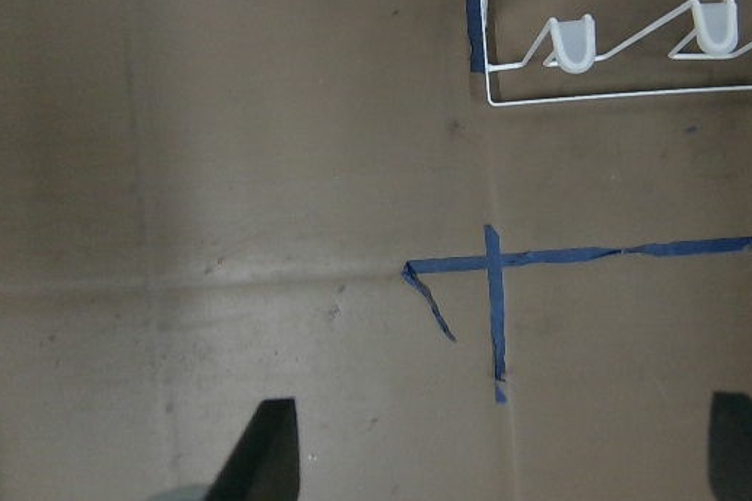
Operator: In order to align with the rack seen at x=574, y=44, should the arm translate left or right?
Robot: My answer: right.
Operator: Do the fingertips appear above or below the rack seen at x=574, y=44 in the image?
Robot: In the image, the fingertips are below the rack seen at x=574, y=44.
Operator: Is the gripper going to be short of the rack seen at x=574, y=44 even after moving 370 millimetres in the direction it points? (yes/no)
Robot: No
